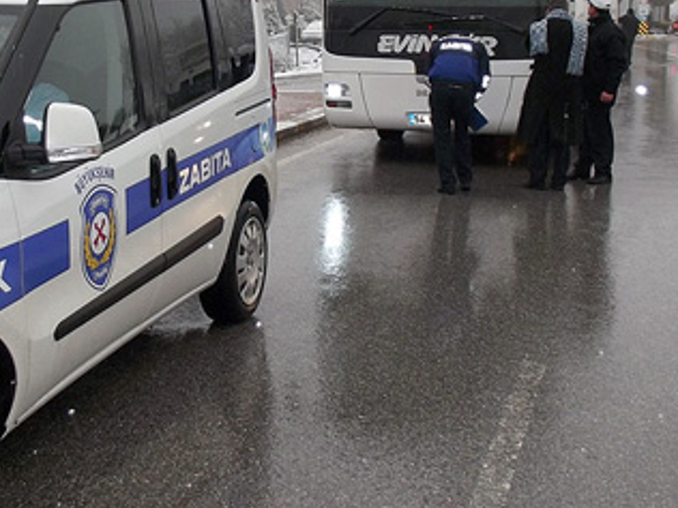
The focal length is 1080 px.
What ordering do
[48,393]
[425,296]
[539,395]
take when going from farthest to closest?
[425,296], [539,395], [48,393]

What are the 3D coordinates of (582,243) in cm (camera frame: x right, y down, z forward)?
(178, -8, 795)

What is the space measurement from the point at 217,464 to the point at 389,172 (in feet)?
24.1

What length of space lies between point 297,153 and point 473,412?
819 cm

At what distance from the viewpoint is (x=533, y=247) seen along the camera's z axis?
7788 mm

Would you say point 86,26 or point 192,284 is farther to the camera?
point 192,284

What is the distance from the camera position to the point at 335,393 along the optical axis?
475cm

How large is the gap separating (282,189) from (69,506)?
21.1 feet

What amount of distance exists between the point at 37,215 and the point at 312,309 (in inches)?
106

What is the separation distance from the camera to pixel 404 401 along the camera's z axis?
4.67m

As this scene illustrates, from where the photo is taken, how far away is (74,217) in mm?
3757

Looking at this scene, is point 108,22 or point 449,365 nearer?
point 108,22

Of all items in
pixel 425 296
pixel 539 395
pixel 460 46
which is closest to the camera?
pixel 539 395

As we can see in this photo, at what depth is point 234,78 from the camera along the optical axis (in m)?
5.52

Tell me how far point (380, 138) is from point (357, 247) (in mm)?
5891

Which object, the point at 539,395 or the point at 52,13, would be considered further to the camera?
the point at 539,395

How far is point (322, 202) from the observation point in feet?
30.7

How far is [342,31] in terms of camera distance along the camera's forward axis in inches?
438

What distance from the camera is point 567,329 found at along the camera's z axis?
5.80 metres

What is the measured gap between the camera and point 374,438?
4269 mm

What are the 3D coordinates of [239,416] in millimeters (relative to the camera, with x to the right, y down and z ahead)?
(-408, 660, 4458)

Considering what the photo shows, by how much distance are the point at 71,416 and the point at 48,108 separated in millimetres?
1487

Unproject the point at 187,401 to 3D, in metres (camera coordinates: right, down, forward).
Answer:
(-0.64, 0.62, 4.61)
